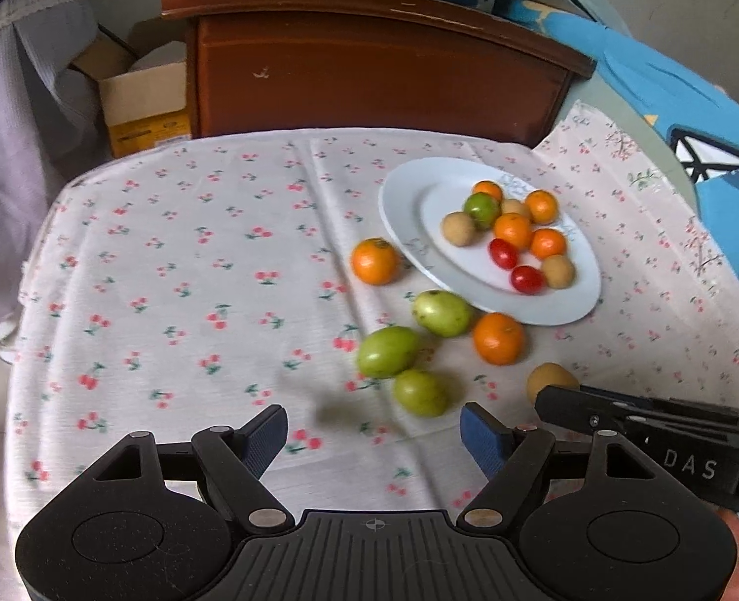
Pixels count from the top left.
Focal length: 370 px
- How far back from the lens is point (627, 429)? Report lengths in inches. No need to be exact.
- 4 in
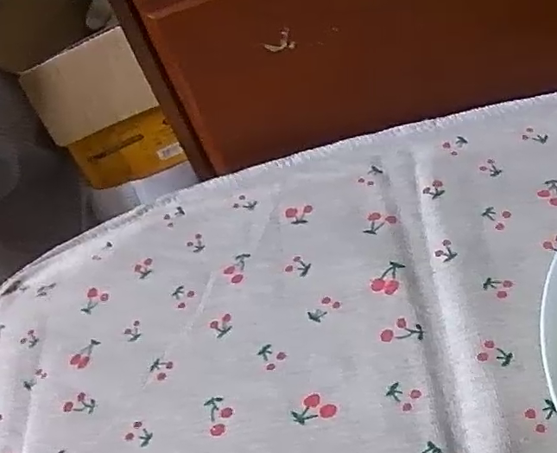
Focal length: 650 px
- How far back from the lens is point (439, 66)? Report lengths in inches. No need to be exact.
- 13 in
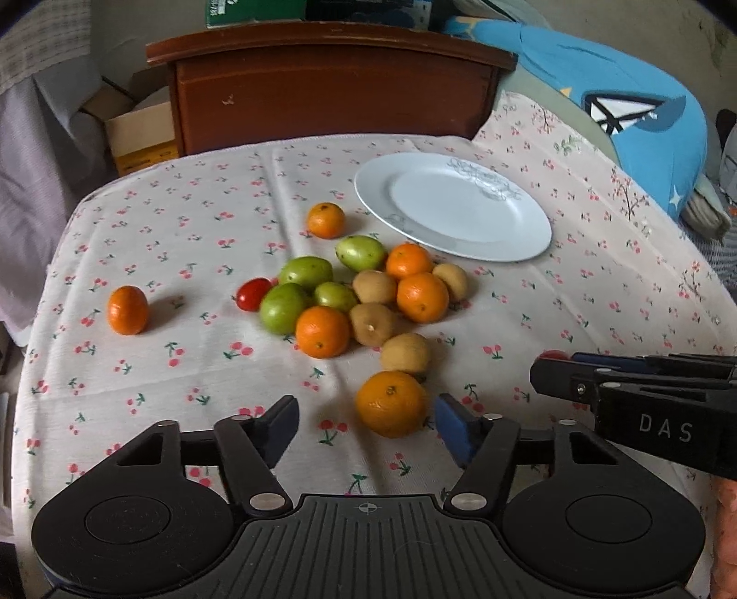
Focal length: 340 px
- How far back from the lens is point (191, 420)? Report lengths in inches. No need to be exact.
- 6 in
